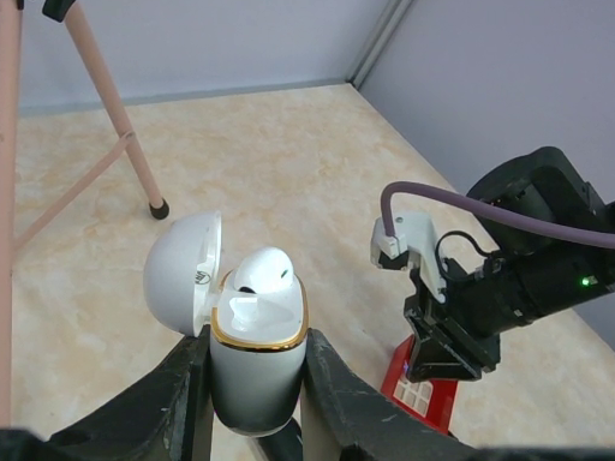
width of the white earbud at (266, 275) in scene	1.4 cm.
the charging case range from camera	11.2 cm.
